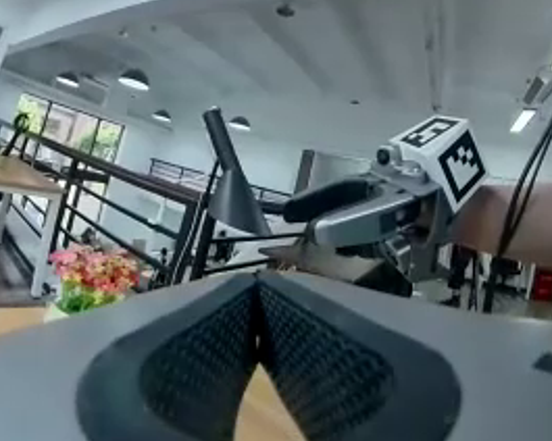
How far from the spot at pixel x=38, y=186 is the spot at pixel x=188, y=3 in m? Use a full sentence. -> Taking depth into account, the spot at pixel x=188, y=3 and the spot at pixel x=38, y=186 are 1.51 m apart.
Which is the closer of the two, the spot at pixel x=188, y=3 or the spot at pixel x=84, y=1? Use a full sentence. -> Looking at the spot at pixel x=188, y=3 and the spot at pixel x=84, y=1, the camera sits closer to the spot at pixel x=188, y=3.
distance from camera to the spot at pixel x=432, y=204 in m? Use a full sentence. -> The depth of the spot at pixel x=432, y=204 is 0.29 m.
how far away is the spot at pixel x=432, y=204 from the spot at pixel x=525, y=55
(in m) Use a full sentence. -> Measured in 3D, the distance from the spot at pixel x=525, y=55 to the spot at pixel x=432, y=204 is 4.53 m.
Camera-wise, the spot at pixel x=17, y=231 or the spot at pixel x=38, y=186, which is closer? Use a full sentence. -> Weighing the spot at pixel x=17, y=231 against the spot at pixel x=38, y=186 for camera distance, the nearer is the spot at pixel x=38, y=186.
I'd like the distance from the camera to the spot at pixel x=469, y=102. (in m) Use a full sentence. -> From the viewpoint of this photo, the spot at pixel x=469, y=102 is 4.69 m away.
